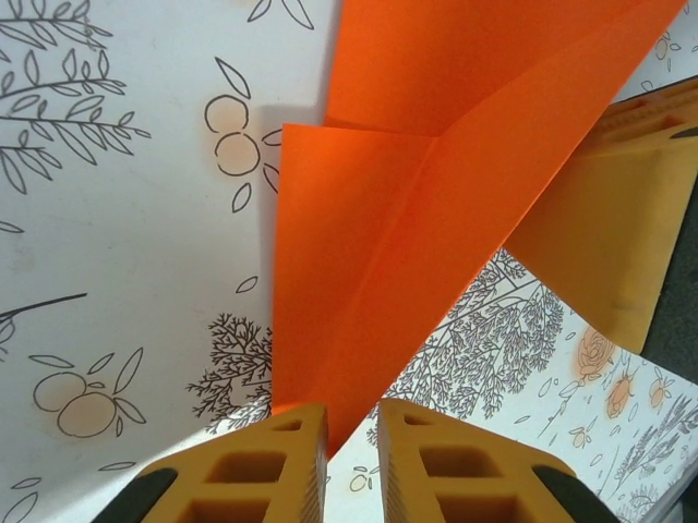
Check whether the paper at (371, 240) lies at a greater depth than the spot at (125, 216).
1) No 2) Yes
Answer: 2)
